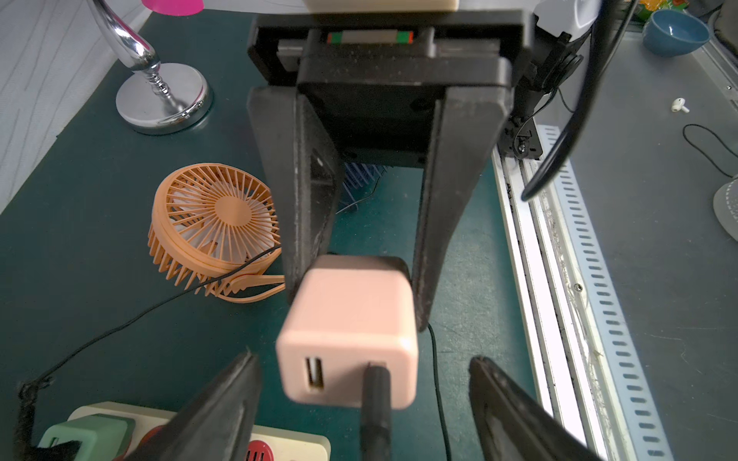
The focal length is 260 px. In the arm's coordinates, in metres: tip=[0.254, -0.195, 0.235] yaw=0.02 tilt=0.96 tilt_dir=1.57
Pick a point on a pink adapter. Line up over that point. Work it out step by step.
Pink adapter: at (351, 319)
Going straight down, the gripper lands at: (365, 370)
Offset right in the picture ≈ -0.005 m
Offset up in the picture ≈ 0.013 m
Picture right, in the arm's axes = (cos(yaw), sin(yaw)) = (cos(0.02), sin(0.02)) = (1.000, 0.020)
Picture up, in the arm's axes = (-sin(yaw), cos(yaw)) = (-0.020, 1.000)
Move = offset right × picture right + offset up × picture up = -0.005 × (1.000, 0.020) + 0.013 × (-0.020, 1.000) = (-0.005, 0.013) m
New position = tip + move = (0.254, -0.195) + (-0.005, 0.013) = (0.249, -0.182) m
Length of the move = √((-0.005)² + 0.013²) = 0.014 m
Already lined up (within 0.02 m)? 0.014 < 0.02, so yes
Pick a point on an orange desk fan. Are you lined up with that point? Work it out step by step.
Orange desk fan: at (216, 227)
Going straight down, the gripper lands at: (365, 370)
Offset right in the picture ≈ -0.142 m
Offset up in the picture ≈ 0.117 m
Picture right, in the arm's axes = (cos(yaw), sin(yaw)) = (cos(0.02), sin(0.02)) = (1.000, 0.020)
Picture up, in the arm's axes = (-sin(yaw), cos(yaw)) = (-0.020, 1.000)
Move = offset right × picture right + offset up × picture up = -0.142 × (1.000, 0.020) + 0.117 × (-0.020, 1.000) = (-0.144, 0.114) m
New position = tip + move = (0.254, -0.195) + (-0.144, 0.114) = (0.110, -0.081) m
Length of the move = √((-0.144)² + 0.114²) = 0.184 m
Lined up (within 0.02 m)? 0.184 ≥ 0.02, so no
